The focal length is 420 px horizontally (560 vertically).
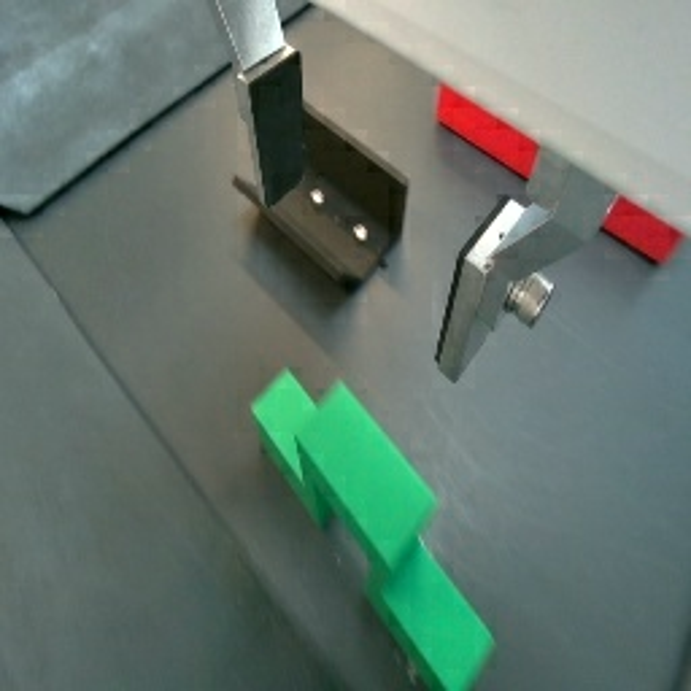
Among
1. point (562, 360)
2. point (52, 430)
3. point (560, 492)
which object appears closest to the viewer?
point (52, 430)

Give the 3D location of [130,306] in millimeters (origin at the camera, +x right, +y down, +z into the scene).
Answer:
(-173, -24, 350)

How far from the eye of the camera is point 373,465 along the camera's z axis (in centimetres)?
18.7

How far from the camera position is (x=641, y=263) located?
0.361m

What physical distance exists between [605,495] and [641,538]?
2.6 centimetres

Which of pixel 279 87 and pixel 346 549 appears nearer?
pixel 279 87

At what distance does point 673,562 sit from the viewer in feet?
0.864

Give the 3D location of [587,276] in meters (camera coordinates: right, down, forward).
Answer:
(0.212, -0.044, 0.355)

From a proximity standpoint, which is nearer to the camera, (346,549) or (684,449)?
(346,549)

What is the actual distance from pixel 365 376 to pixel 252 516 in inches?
4.38

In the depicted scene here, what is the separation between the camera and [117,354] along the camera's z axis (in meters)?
0.331

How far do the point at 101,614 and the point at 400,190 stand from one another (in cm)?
28.7

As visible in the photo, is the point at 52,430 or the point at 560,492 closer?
the point at 52,430

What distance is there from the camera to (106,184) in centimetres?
41.0

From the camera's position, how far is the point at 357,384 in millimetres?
318

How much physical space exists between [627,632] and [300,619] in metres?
0.195

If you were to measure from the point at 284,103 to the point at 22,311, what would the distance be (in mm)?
264

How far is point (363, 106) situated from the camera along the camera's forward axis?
1.482 feet

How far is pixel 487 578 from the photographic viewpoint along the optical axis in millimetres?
261

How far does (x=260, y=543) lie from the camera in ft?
0.893

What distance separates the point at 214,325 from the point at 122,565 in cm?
15.9

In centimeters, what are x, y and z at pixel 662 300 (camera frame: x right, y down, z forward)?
(26.8, -2.7, 34.4)

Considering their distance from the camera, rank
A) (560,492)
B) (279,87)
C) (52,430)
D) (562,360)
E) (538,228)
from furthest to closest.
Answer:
(562,360)
(560,492)
(52,430)
(279,87)
(538,228)
